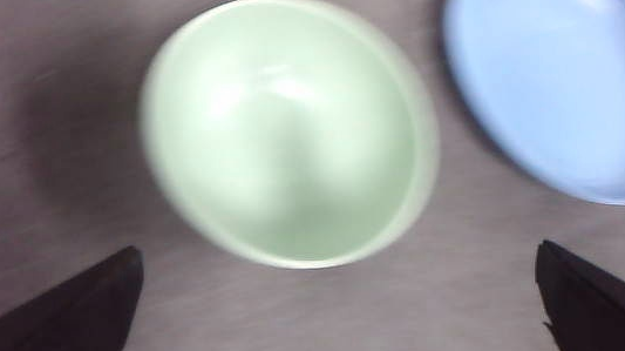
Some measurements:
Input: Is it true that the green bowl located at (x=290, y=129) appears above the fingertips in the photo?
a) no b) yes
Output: b)
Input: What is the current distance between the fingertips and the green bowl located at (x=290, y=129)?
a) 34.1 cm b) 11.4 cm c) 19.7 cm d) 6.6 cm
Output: c)
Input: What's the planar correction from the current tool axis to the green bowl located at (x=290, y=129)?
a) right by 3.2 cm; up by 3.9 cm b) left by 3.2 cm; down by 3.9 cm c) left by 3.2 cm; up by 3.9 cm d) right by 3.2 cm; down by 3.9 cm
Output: b)
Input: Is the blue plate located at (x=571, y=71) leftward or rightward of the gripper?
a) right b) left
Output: a)
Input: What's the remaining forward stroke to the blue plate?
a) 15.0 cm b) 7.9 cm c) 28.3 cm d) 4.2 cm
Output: c)
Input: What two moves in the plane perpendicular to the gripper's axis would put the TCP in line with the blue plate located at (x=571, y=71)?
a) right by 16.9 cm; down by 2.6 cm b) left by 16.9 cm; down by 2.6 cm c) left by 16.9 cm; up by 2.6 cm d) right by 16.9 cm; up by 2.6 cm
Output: a)
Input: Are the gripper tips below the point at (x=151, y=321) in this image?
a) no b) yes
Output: a)
